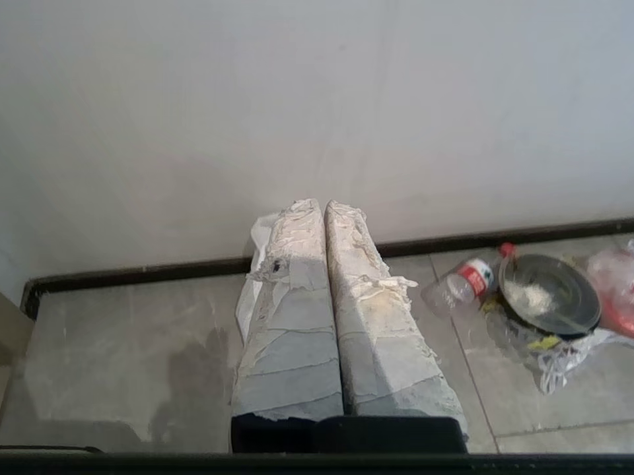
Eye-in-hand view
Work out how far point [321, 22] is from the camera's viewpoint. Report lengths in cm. It's roughly 50.3 centimetres from the lens.
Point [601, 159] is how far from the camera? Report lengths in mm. It's about 794 millimetres away.
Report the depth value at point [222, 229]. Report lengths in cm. The camera is 77.3 centimetres from point [222, 229].
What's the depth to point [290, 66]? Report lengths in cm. Point [290, 66] sits about 54.0 centimetres away.
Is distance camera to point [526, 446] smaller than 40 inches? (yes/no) Yes.
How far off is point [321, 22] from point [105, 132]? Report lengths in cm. Around 32.2 centimetres.
